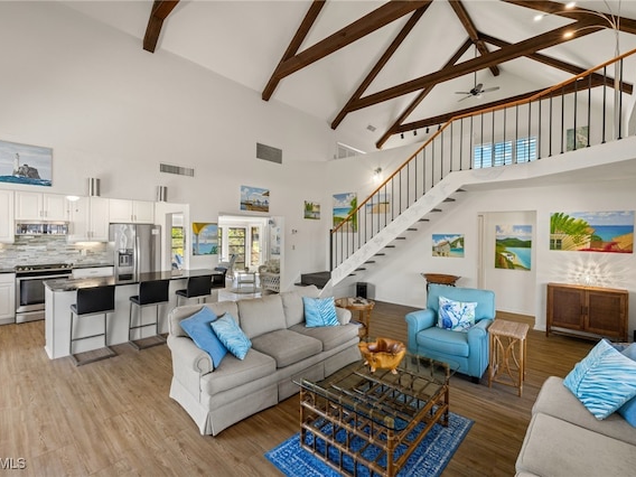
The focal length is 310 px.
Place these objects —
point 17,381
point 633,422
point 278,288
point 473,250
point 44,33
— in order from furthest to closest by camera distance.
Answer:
point 278,288 → point 473,250 → point 44,33 → point 17,381 → point 633,422

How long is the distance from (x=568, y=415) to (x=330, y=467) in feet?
5.53

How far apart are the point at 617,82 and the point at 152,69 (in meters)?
7.28

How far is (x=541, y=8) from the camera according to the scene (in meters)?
4.92

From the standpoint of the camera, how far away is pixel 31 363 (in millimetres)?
3849

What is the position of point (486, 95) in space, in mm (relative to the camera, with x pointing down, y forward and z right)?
(-3673, 8077, 4318)

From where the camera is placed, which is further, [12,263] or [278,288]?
[278,288]

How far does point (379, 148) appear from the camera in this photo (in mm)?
10507

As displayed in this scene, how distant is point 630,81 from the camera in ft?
17.5

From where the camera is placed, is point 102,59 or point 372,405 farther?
point 102,59

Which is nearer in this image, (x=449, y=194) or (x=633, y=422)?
(x=633, y=422)

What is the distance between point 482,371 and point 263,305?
261cm

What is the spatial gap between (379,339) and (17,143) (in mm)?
5793

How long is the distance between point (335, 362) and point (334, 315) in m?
0.62

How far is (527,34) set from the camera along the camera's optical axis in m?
6.02

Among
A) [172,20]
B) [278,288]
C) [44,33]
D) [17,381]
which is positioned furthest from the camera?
[278,288]

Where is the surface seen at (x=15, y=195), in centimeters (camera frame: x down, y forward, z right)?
(-80, 548, -561)

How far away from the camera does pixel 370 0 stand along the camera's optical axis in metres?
6.14

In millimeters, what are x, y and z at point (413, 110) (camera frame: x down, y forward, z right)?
(-3928, 9532, 2914)

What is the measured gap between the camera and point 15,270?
5.42m

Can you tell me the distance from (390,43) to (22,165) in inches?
304

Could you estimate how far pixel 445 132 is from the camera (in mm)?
7476

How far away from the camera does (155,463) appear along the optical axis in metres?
2.25
